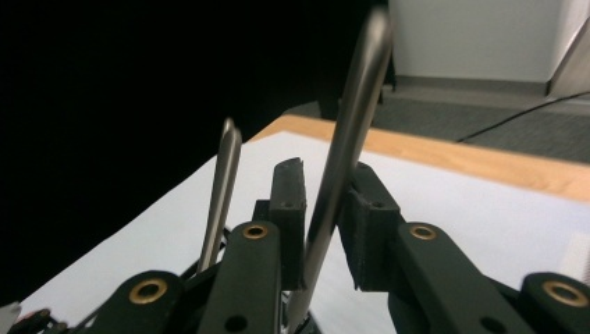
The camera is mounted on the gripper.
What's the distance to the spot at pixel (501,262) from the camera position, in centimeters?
The camera is 25.1 centimeters from the spot at pixel (501,262).
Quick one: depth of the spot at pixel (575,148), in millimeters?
Its depth is about 1132 millimeters.
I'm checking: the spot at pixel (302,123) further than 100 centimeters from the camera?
no
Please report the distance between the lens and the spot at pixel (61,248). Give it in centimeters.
It's about 106.3 centimeters away.
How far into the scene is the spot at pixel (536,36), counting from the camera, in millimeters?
1340 millimeters.
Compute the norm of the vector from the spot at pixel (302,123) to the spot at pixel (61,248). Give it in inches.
Straight line: 40.8 inches.
